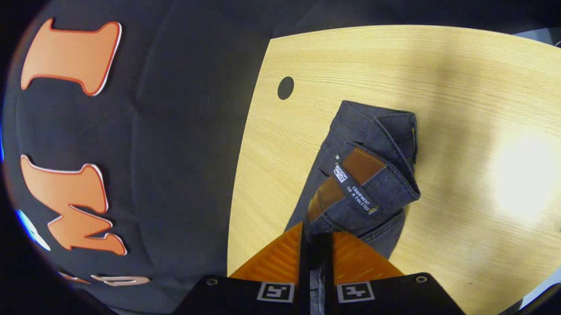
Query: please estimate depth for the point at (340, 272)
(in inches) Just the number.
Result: 3.3
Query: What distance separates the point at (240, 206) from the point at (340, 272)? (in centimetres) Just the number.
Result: 56.8
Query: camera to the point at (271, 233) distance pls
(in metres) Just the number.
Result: 0.512
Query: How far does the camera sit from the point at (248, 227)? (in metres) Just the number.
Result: 0.599
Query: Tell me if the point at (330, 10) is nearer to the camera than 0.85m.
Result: Yes
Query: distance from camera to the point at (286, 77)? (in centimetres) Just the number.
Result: 43.9
